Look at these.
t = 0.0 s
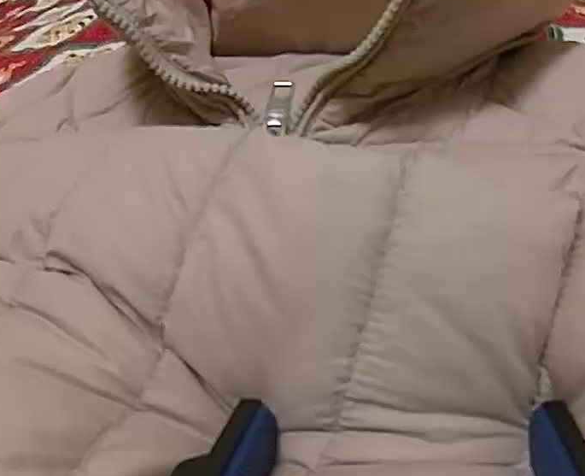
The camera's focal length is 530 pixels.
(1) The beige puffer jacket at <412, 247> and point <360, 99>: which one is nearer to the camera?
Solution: It looks like the beige puffer jacket at <412, 247> is nearer.
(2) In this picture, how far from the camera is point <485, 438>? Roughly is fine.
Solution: It's about 4in away.
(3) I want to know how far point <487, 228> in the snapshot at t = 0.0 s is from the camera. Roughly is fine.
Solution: About 5in.
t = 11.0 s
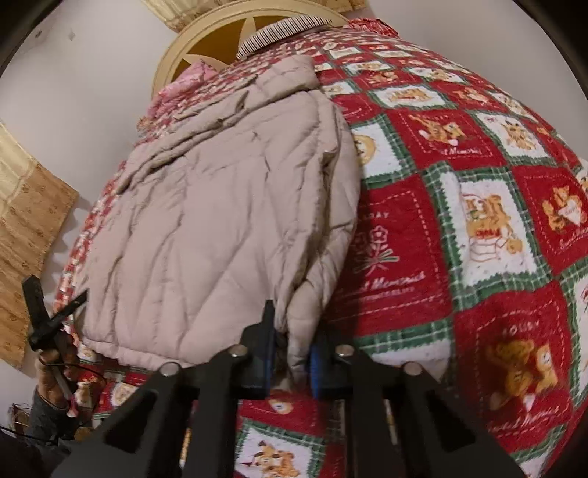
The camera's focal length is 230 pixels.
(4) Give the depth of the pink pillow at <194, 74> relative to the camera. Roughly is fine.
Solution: 43in from the camera.
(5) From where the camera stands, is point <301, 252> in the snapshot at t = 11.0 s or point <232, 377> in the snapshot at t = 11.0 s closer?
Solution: Pretty sure it's point <232, 377> in the snapshot at t = 11.0 s.
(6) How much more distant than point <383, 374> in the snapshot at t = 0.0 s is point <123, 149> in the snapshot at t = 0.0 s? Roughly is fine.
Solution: Around 2in, I think.
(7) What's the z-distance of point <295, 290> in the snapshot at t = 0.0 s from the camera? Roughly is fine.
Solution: About 5in from the camera.
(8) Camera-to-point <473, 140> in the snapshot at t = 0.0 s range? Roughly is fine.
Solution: I'd estimate 7in.
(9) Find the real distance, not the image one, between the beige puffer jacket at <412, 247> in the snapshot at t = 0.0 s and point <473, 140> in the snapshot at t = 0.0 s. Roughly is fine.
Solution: It comes to 3in.
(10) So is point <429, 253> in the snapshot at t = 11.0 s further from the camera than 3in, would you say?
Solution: Yes.
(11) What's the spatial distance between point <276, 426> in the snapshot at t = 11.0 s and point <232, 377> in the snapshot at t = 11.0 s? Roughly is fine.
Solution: About 3in, straight-line.
